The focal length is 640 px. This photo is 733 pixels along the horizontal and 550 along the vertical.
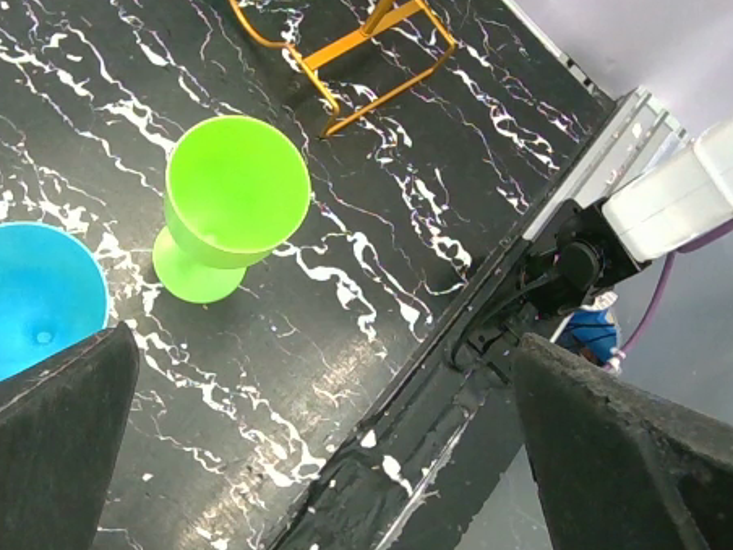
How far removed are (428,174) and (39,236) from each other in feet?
1.222

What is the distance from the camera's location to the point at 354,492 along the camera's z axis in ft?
1.675

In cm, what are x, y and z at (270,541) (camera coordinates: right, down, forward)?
(-7.3, 20.0, 47.6)

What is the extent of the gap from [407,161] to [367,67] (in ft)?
0.328

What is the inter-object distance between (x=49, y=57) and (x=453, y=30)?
39.1cm

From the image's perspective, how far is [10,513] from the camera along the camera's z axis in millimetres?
90

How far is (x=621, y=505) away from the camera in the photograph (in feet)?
0.312

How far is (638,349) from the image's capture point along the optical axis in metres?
0.654

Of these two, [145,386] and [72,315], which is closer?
[72,315]

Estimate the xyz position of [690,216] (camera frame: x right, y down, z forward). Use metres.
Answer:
(0.218, -0.039, 0.439)

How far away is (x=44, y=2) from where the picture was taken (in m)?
0.501

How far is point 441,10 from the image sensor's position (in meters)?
0.659

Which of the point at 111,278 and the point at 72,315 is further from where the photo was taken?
the point at 111,278

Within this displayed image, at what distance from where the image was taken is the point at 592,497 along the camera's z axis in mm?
106

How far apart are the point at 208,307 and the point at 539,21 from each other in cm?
49.3

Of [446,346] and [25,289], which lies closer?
[25,289]

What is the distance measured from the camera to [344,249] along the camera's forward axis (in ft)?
1.817
